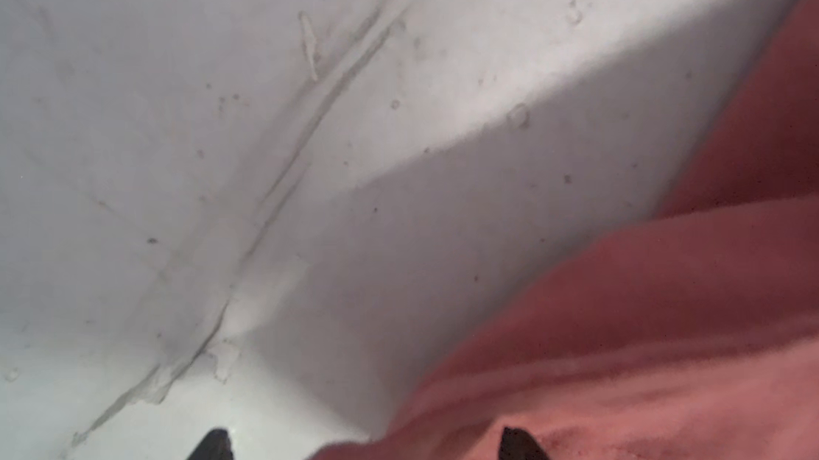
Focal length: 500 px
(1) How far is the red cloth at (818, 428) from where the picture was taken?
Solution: approximately 4.7 in
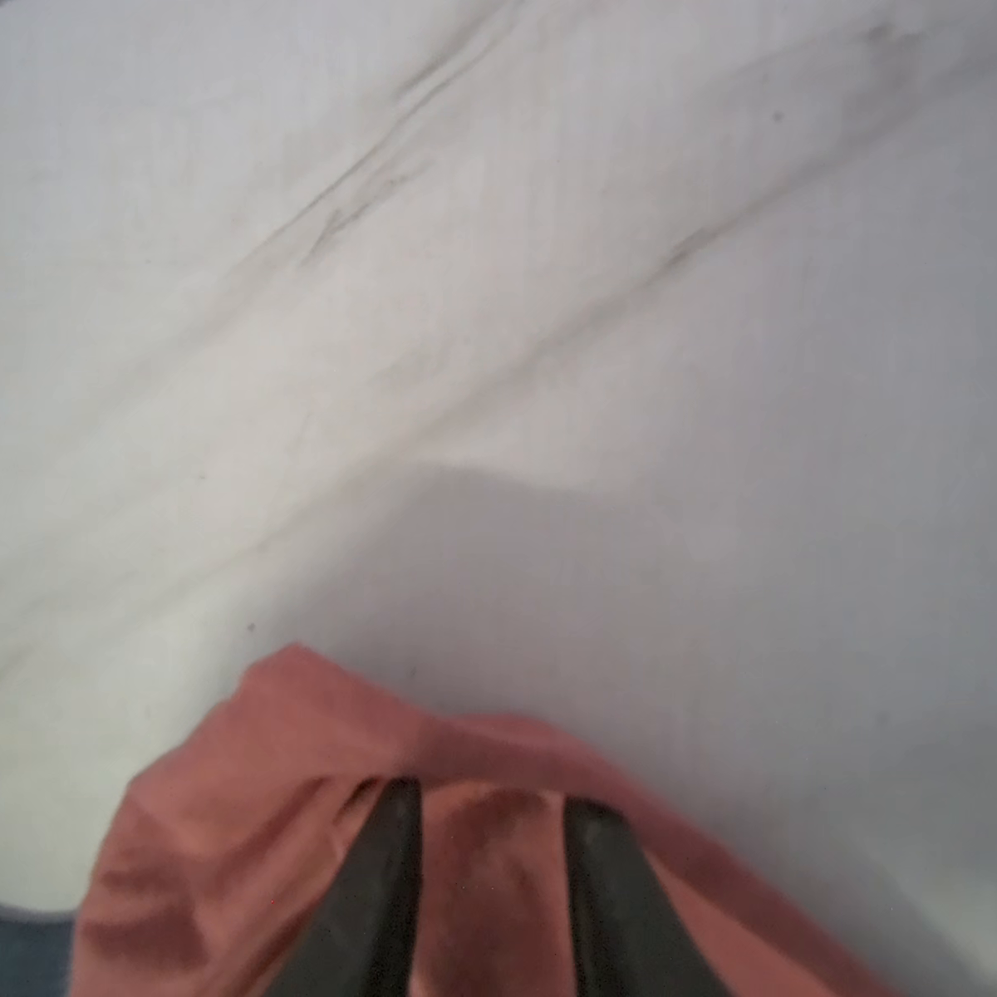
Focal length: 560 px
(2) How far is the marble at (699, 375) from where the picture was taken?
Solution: approximately 3.8 in
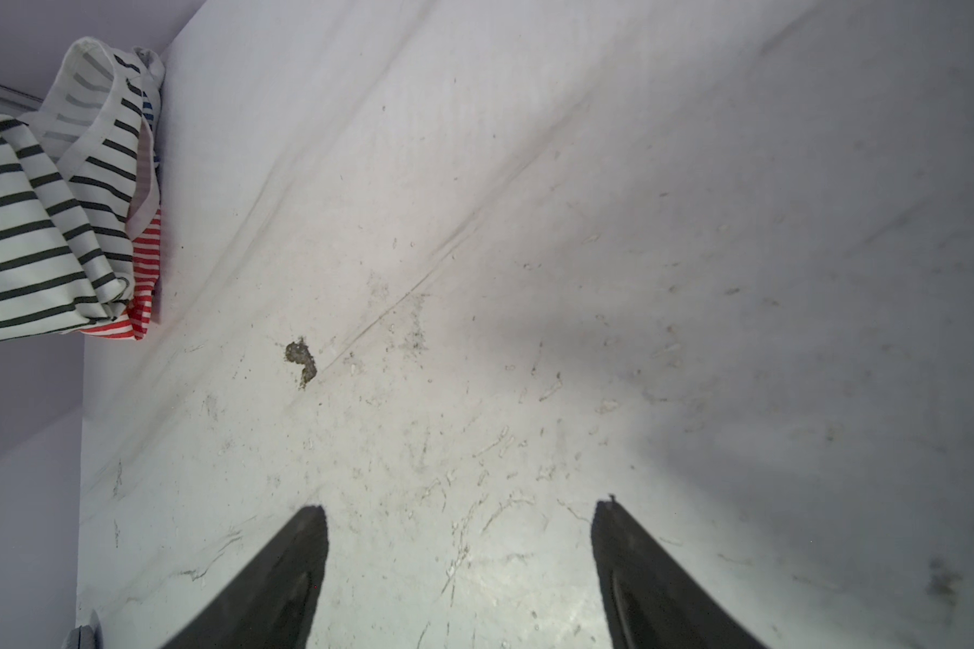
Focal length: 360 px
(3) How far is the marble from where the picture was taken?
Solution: approximately 4.7 in
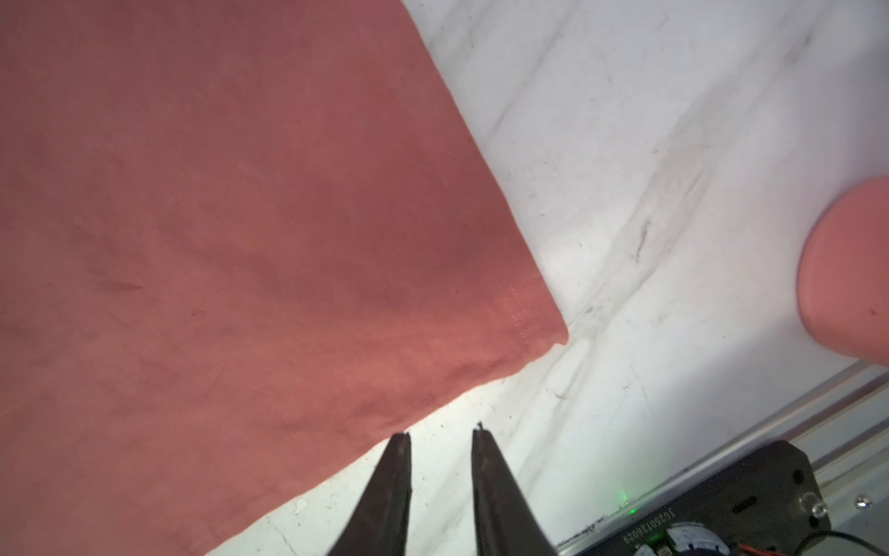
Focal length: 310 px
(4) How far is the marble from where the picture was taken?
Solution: approximately 6.1 in
